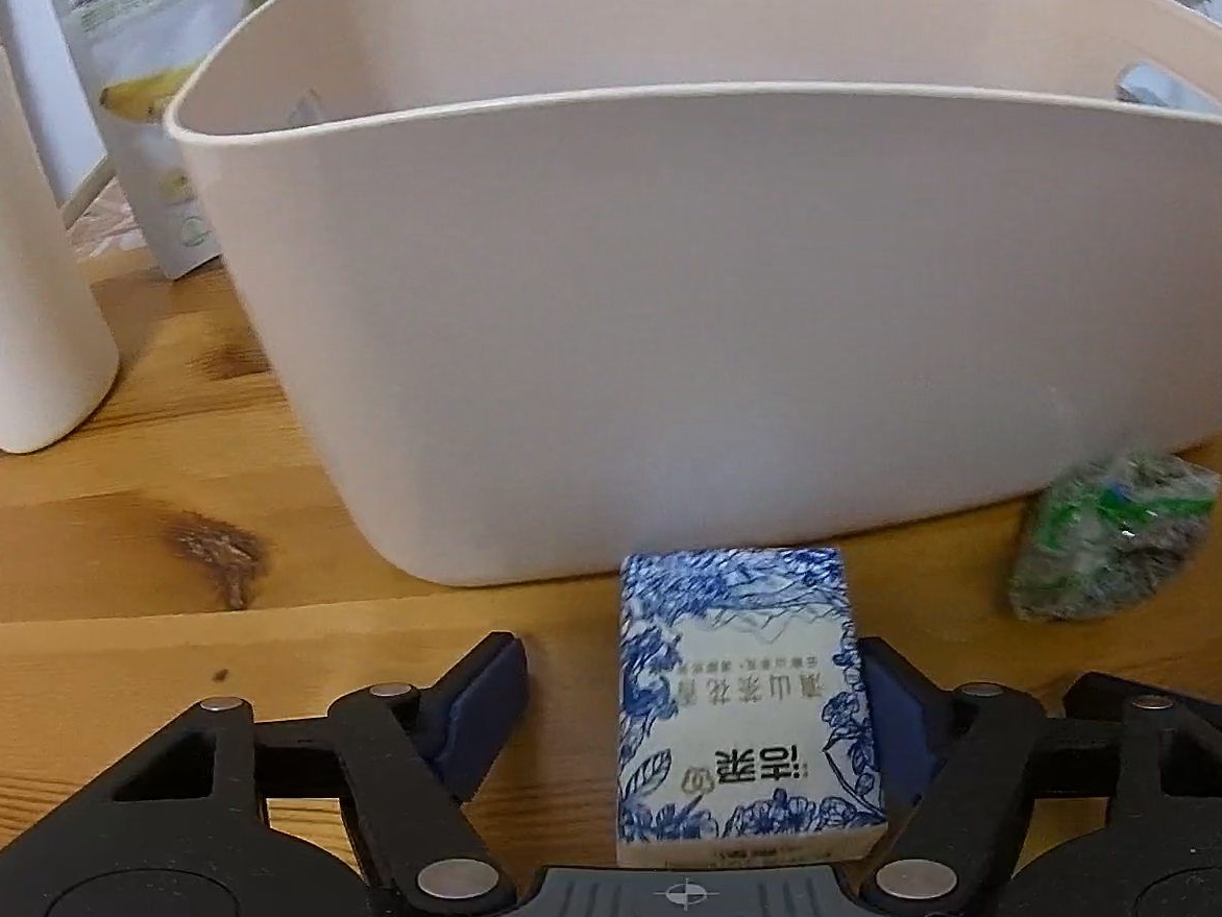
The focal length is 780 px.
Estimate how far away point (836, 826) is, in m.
0.114
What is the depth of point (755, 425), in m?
0.140
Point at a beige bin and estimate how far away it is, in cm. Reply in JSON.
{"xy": [612, 237], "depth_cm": 10.2}
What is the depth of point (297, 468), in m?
0.206
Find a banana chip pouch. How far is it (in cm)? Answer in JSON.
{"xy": [148, 6], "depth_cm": 21.3}
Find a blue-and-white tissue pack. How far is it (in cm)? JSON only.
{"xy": [744, 707], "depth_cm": 12.9}
